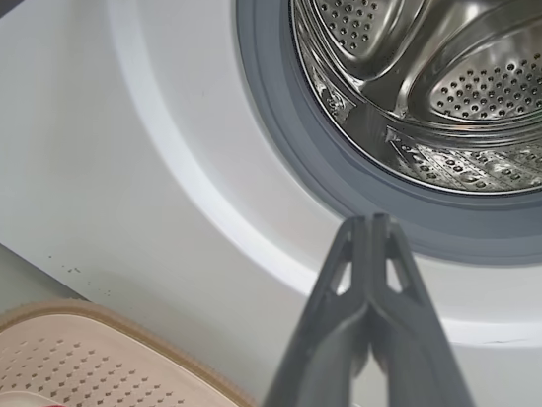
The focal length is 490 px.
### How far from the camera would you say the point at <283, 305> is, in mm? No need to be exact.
about 447 mm

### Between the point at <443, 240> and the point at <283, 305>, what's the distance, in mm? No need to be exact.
about 158 mm

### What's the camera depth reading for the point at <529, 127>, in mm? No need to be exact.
about 651 mm

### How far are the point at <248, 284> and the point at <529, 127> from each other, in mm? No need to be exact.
about 479 mm

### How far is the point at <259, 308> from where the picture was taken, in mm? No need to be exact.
about 463 mm

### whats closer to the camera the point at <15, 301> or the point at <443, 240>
the point at <443, 240>

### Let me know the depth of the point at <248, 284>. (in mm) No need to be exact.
about 446 mm

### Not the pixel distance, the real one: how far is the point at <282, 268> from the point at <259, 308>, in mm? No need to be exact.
about 56 mm

